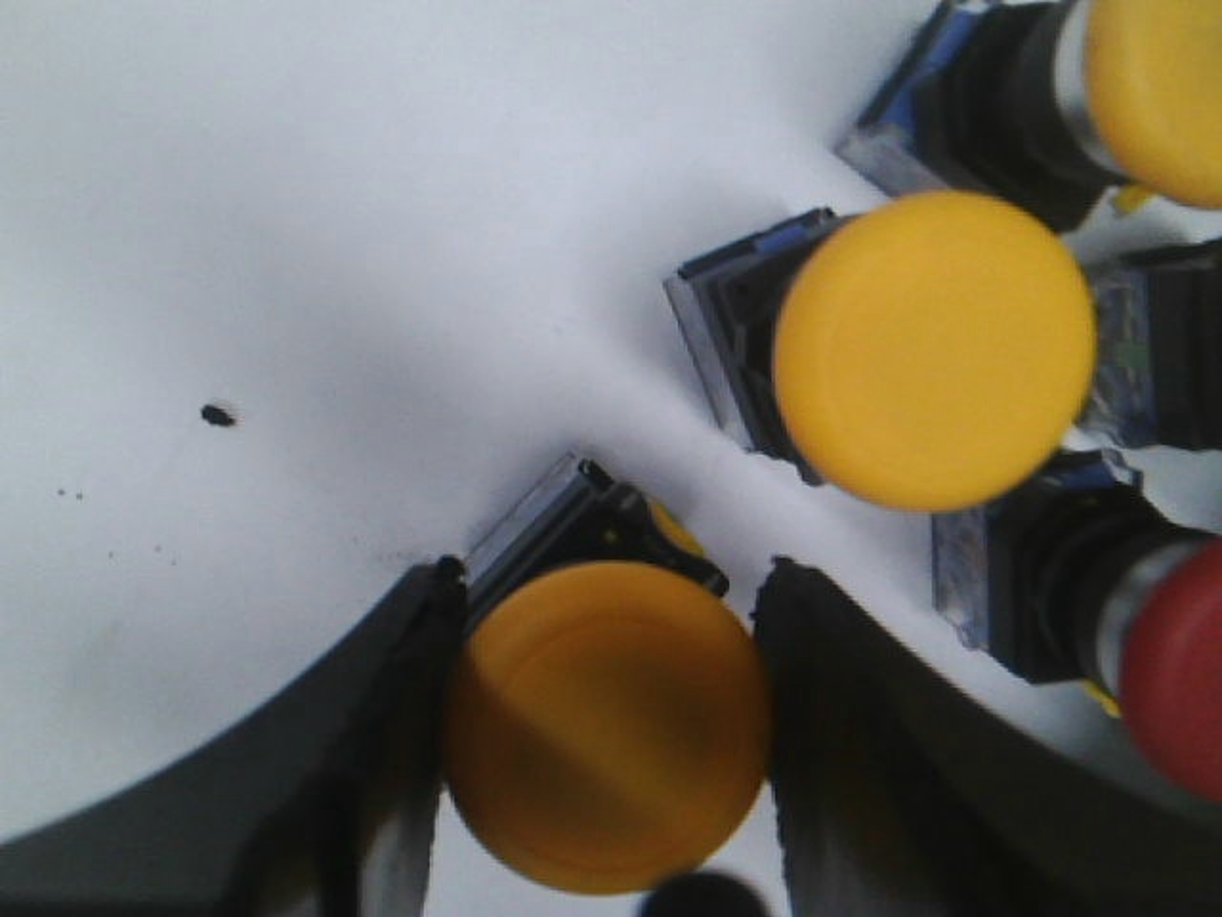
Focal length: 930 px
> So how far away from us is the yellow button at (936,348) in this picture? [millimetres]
About 109 millimetres
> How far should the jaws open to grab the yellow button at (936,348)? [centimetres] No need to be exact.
About 4 centimetres
